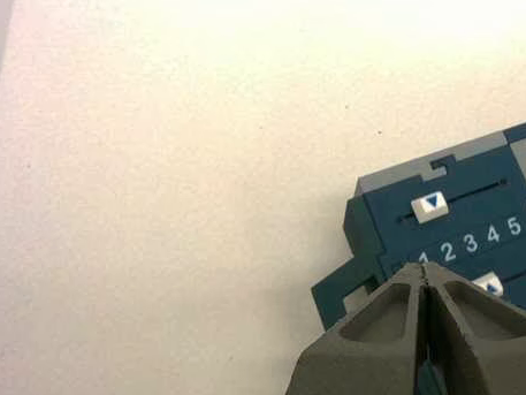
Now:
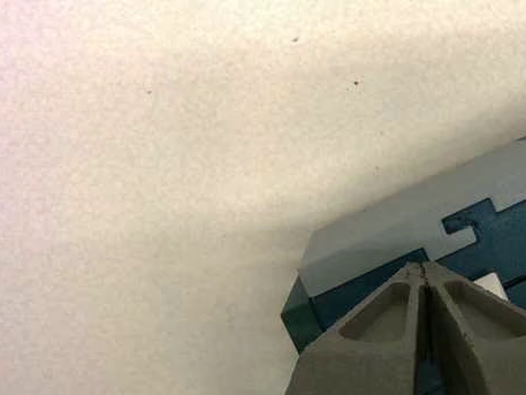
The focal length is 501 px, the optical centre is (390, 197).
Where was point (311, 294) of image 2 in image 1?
[364, 190]
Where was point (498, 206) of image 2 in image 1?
[458, 158]
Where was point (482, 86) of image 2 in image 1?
[453, 140]
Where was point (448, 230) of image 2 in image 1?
[433, 168]
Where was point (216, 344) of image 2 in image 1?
[280, 280]
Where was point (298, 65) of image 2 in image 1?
[348, 119]
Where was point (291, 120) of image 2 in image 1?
[341, 149]
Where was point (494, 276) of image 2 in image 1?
[453, 191]
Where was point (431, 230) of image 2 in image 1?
[424, 167]
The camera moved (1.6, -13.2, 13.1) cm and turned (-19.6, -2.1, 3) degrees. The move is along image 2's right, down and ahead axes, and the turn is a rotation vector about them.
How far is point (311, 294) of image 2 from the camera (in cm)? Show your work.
In image 1: (364, 190)
Lens distortion: small
Corrected for the turn = (364, 190) rotated by (19.6, 2.1, -3) degrees = (376, 12)
Disparity in y = 12 − 294 = -282 px
Pixels from centre = 12 − 197 = -185 px
Depth = (focal length × move down − pixels from centre × move ahead) ÷ disparity = (501 × (-13.2) − (-185) × 13.1) ÷ (-282) = (-6613.2 − (-2423.5)) ÷ (-282) = -4189.7 ÷ (-282) = 14.9 cm
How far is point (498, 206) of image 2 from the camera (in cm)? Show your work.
In image 1: (458, 158)
Lens distortion: small
Corrected for the turn = (458, 158) rotated by (19.6, 2.1, -3) degrees = (477, -32)
Disparity in y = -32 − 206 = -238 px
Pixels from centre = -32 − 197 = -229 px
Depth = (focal length × move down − pixels from centre × move ahead) ÷ disparity = (501 × (-13.2) − (-229) × 13.1) ÷ (-238) = (-6613.2 − (-2999.9)) ÷ (-238) = -3613.3 ÷ (-238) = 15.2 cm
